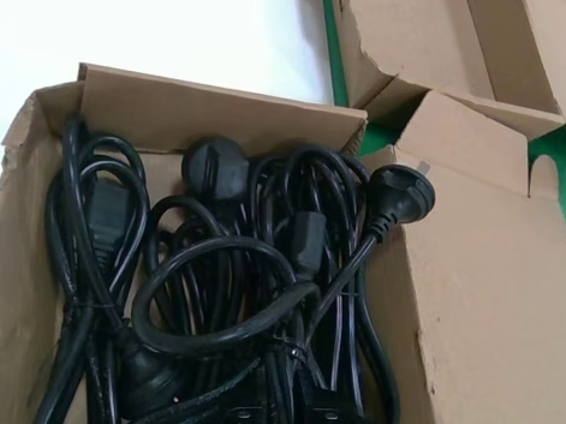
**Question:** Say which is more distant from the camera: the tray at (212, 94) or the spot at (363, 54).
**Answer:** spot at (363, 54)

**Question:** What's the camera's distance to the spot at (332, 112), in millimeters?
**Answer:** 285

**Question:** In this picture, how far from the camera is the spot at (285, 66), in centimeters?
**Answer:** 36.0

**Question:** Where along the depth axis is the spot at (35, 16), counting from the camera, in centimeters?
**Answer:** 28.3

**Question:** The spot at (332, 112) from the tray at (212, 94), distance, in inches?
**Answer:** 3.0

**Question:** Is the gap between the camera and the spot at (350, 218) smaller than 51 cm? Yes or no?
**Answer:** yes

